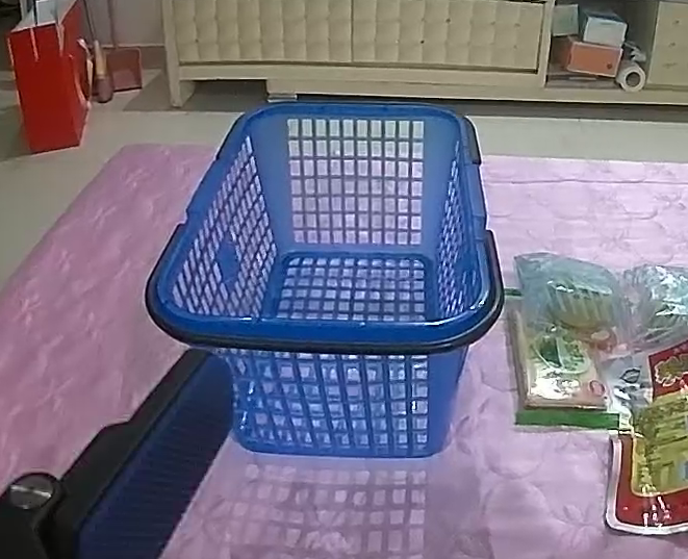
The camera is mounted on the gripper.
**So how far away from us is the surface at (93, 45) in this picture?**
194.0 cm

**What's the camera's distance to the surface at (68, 153)?**
167.2 cm

**Kindly provide the distance between the surface at (93, 45) and the surface at (298, 33).**
77.1 cm

**Identify the one closer to the camera: the surface at (298, 33) or the surface at (239, 336).**
the surface at (239, 336)

